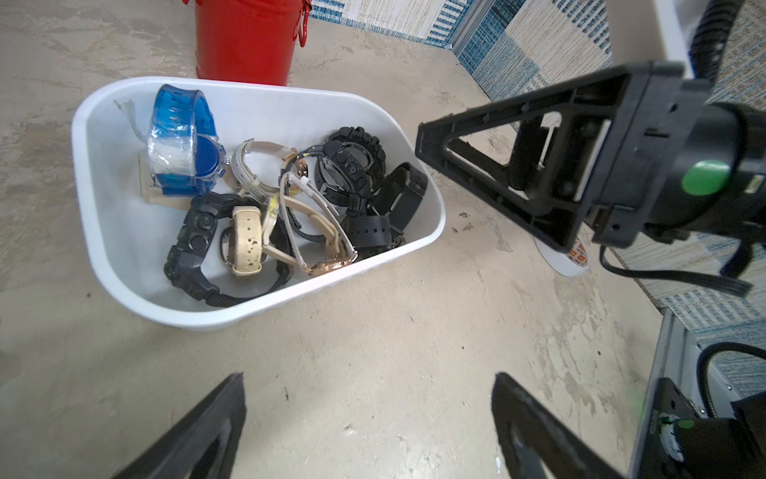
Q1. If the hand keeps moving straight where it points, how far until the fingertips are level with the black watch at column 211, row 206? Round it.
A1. That'd be 9 centimetres.

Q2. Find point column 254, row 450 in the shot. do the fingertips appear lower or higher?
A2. In the shot, the fingertips appear higher than point column 254, row 450.

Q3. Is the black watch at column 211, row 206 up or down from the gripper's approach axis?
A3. Go up.

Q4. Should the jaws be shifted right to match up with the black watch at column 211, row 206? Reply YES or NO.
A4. NO.

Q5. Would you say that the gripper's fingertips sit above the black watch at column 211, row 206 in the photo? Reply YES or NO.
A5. NO.

